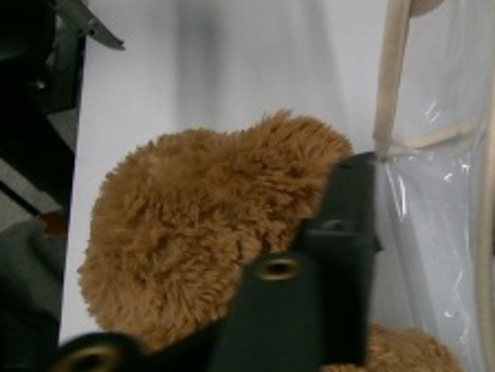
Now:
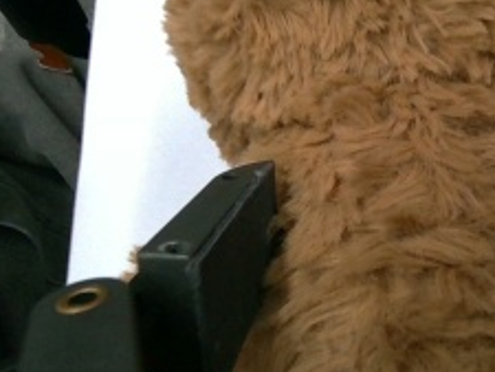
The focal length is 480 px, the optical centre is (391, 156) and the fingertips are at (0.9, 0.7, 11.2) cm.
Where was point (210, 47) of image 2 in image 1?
[93, 304]
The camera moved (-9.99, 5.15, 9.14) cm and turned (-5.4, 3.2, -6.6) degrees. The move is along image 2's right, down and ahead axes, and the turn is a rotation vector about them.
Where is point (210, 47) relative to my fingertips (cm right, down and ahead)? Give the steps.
Match in image 1: (93, 304)
Lens distortion: small
Without the rotation = (93, 304) rotated by (5.4, -3.2, 6.6) degrees = (49, 223)
Parallax in y = 223 - 47 = 176 px
Pixels from centre = 223 - 156 = 67 px
Depth = (focal length * move down - pixels from centre * move ahead) / parallax = (480 * 5.15 - 67 * 9.14) / 176 = (2472 - 612.38) / 176 = 1859.62 / 176 = 10.6 cm
Right of the camera = (x - centre x) * depth / focal length = (210 - 391) * 10.6 / 480 = -4.0 cm
Down from the camera = (y - centre y) * depth / focal length = (47 - 156) * 10.6 / 480 = -2.4 cm
Offset = (right, down, depth) - fingertips = (-4.0, -2.4, 10.6) - (0.9, 0.7, 11.2) = (-4.9, -3.1, -0.6) cm
Between the fingers? no
